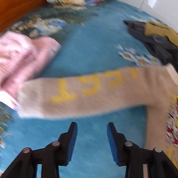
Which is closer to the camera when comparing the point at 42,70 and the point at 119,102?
the point at 119,102

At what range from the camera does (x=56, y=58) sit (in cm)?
25.7

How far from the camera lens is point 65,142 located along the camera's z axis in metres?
0.076

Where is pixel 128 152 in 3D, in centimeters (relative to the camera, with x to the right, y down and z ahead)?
(3.1, 4.8, 6.2)

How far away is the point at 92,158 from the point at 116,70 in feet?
0.654

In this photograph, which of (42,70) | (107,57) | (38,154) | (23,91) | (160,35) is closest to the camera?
(38,154)

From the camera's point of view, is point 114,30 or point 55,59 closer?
point 55,59

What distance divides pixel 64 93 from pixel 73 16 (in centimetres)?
43.3

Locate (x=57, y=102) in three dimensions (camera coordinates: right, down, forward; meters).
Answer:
(-0.060, 0.025, 0.182)

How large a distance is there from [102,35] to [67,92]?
273 millimetres

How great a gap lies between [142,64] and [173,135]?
0.793ft

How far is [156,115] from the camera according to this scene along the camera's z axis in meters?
0.197

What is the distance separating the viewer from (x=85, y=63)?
0.260m

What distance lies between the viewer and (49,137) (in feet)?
0.544

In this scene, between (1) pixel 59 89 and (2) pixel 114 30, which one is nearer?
(1) pixel 59 89

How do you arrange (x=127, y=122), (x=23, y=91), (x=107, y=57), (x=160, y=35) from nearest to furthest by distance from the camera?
(x=23, y=91) → (x=127, y=122) → (x=107, y=57) → (x=160, y=35)

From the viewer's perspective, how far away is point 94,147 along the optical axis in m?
0.168

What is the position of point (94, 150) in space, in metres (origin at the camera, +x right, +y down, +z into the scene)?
(0.010, 0.116, 0.166)

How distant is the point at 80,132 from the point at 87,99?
0.067m

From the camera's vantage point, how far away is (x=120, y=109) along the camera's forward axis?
8.37 inches

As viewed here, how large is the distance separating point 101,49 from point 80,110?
0.685 feet

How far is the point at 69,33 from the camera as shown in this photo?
1.063 feet

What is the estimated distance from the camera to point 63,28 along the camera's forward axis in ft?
1.117
